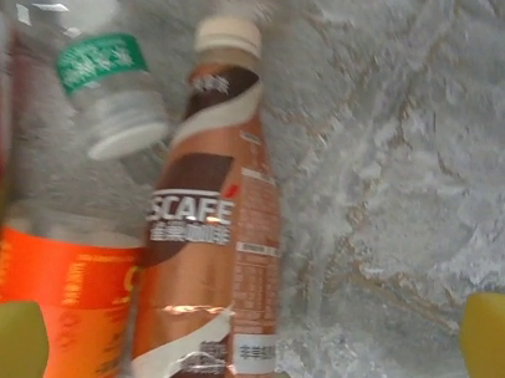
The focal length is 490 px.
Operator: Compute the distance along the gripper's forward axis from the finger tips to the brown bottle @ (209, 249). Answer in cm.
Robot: 8.0 cm
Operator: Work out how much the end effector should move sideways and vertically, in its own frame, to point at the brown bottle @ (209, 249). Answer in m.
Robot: Left 0.015 m and down 0.046 m
